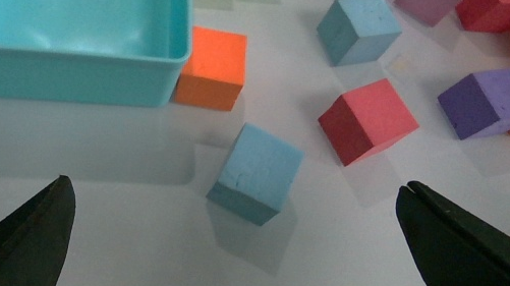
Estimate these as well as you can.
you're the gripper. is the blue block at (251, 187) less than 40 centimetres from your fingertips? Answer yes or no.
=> yes
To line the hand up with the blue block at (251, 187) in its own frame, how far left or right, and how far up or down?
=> 3.7 centimetres to the right, 15.3 centimetres down
